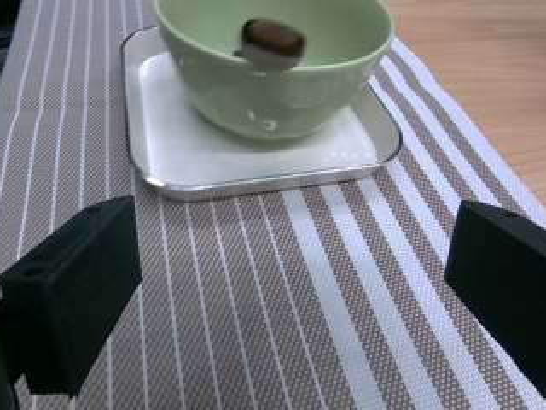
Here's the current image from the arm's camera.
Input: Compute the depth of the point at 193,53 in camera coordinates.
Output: 15.7 cm
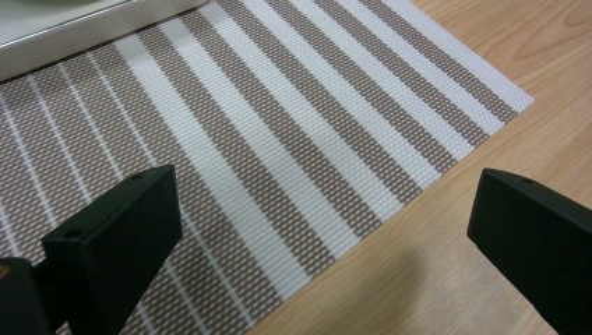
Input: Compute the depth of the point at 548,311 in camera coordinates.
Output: 6.6 cm
